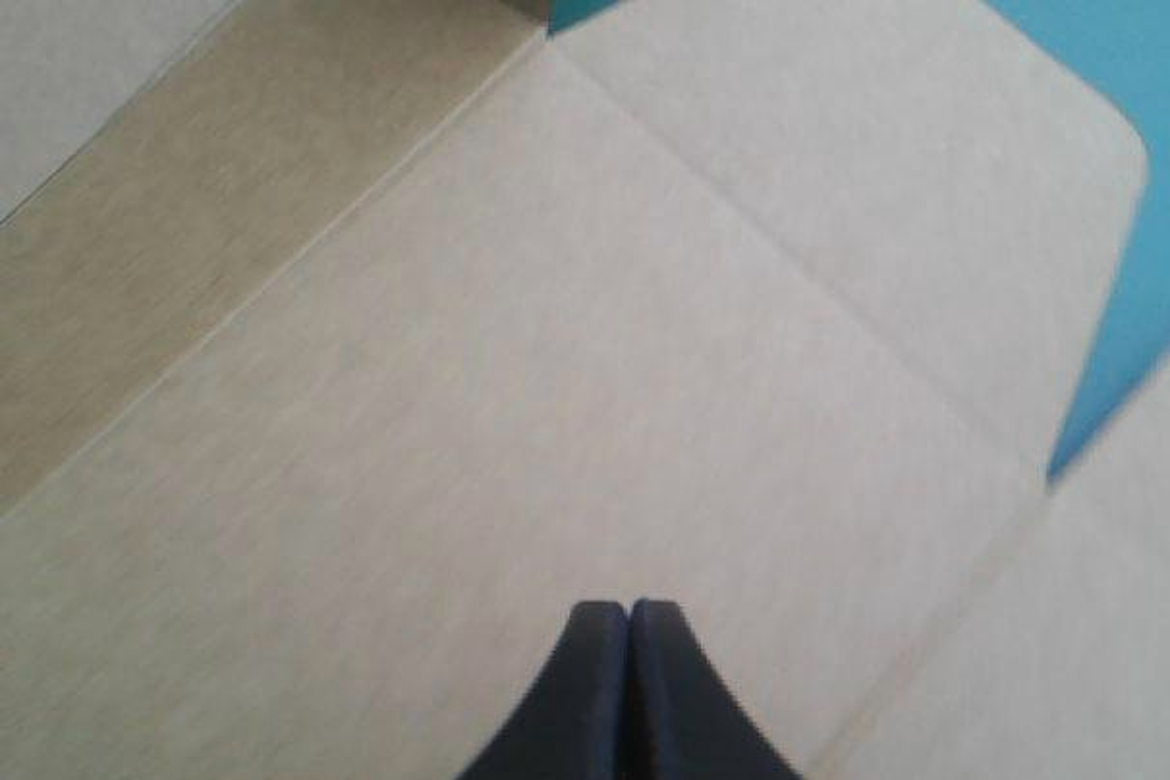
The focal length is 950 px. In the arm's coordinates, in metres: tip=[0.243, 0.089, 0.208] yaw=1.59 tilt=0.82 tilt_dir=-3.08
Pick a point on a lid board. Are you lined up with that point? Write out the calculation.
Lid board: at (485, 387)
Where the gripper would land if it went straight down: (637, 773)
Offset right in the picture ≈ -0.045 m
Offset up in the picture ≈ 0.106 m
Picture right, in the arm's axes = (cos(yaw), sin(yaw)) = (cos(1.59), sin(1.59)) = (-0.019, 1.000)
Picture up, in the arm's axes = (-sin(yaw), cos(yaw)) = (-1.000, -0.019)
Move = offset right × picture right + offset up × picture up = -0.045 × (-0.019, 1.000) + 0.106 × (-1.000, -0.019) = (-0.105, -0.047) m
Goal = tip + move = (0.243, 0.089) + (-0.105, -0.047) = (0.138, 0.042) m
Distance to move = √((-0.105)² + (-0.047)²) = 0.115 m
Lined up (within 0.02 m)? 0.115 ≥ 0.02, so no
